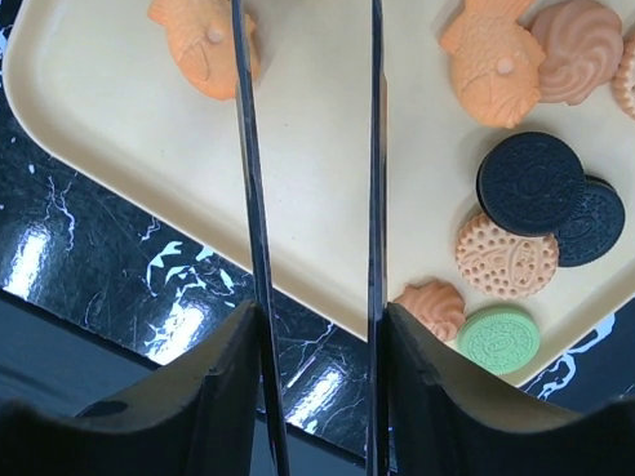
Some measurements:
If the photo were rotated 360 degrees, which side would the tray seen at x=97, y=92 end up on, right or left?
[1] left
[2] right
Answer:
[1]
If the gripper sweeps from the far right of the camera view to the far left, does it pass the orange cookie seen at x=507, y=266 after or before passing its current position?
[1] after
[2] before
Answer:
[2]
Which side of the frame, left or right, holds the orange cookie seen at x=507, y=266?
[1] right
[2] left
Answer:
[1]
